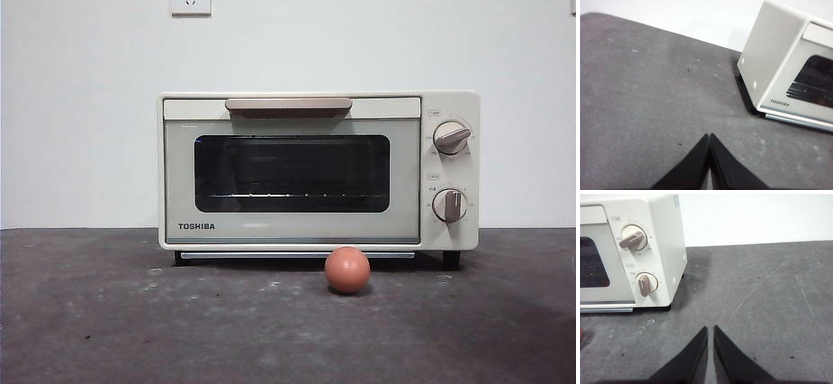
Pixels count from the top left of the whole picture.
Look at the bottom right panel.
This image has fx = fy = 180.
gripper pushed 20 cm where it points... still short of the egg @ (581, 334)? True or false? Answer: False
Find the left/right offset of the egg @ (581, 334) relative to the tips of the gripper. Answer: Left: 20.9 cm
From the end effector's own viewpoint, up or down to point at the egg @ (581, 334)? Answer: Down
